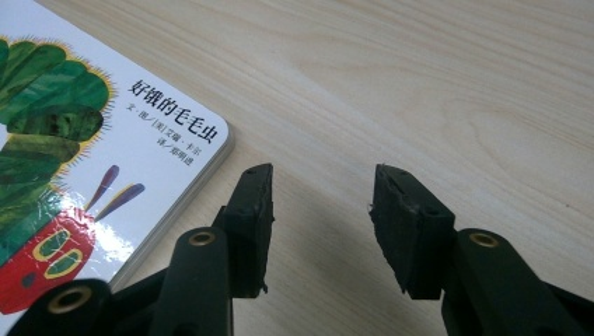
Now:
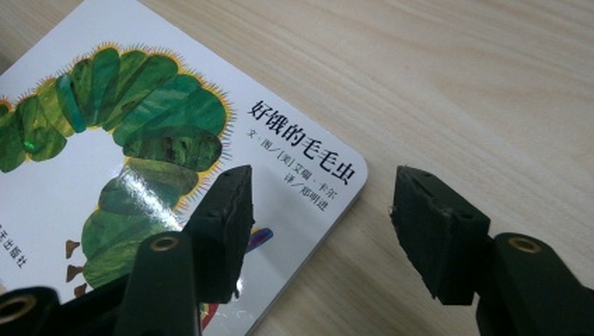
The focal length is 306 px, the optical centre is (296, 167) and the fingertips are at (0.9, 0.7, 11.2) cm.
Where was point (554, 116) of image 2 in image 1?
[383, 84]
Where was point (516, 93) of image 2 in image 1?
[356, 67]
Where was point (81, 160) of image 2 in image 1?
out of view
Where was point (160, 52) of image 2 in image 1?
[49, 42]
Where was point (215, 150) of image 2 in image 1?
[96, 123]
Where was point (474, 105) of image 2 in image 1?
[324, 78]
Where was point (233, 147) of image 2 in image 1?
[113, 119]
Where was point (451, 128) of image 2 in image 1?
[305, 96]
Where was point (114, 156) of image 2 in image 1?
out of view
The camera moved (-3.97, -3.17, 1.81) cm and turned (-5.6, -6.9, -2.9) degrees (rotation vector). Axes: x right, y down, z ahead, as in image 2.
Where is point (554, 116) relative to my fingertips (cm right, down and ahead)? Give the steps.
Same point in image 1: (383, 84)
Lens distortion: small
Without the rotation = (383, 84) rotated by (5.6, 6.9, 2.9) degrees = (433, 52)
Disparity in x = 433 - 554 = -121 px
Pixels from centre = 433 - 296 = 137 px
Depth = (focal length * move right - pixels from centre * move ahead) / disparity = (306 * (-3.97) - 137 * 1.81) / (-121) = (-1214.82 - 247.97) / (-121) = -1462.79 / (-121) = 12.1 cm
Right of the camera = (x - centre x) * depth / focal length = (554 - 296) * 12.1 / 306 = 10.2 cm
Down from the camera = (y - centre y) * depth / focal length = (116 - 167) * 12.1 / 306 = -2.0 cm
Offset = (right, down, depth) - fingertips = (10.2, -2.0, 12.1) - (0.9, 0.7, 11.2) = (9.3, -2.7, 0.9) cm
Would closing now pinch that exact spot? no
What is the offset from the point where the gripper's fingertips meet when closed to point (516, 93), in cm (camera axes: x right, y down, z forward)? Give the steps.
Same point in image 1: (356, 67)
Lens distortion: small
Without the rotation = (356, 67) rotated by (5.6, 6.9, 2.9) degrees = (405, 33)
Disparity in x = 405 - 516 = -111 px
Pixels from centre = 405 - 296 = 109 px
Depth = (focal length * move right - pixels from centre * move ahead) / disparity = (306 * (-3.97) - 109 * 1.81) / (-111) = (-1214.82 - 197.29) / (-111) = -1412.11 / (-111) = 12.7 cm
Right of the camera = (x - centre x) * depth / focal length = (516 - 296) * 12.7 / 306 = 9.1 cm
Down from the camera = (y - centre y) * depth / focal length = (93 - 167) * 12.7 / 306 = -3.1 cm
Offset = (right, down, depth) - fingertips = (9.1, -3.1, 12.7) - (0.9, 0.7, 11.2) = (8.2, -3.8, 1.5) cm
Would closing now pinch that exact spot? no
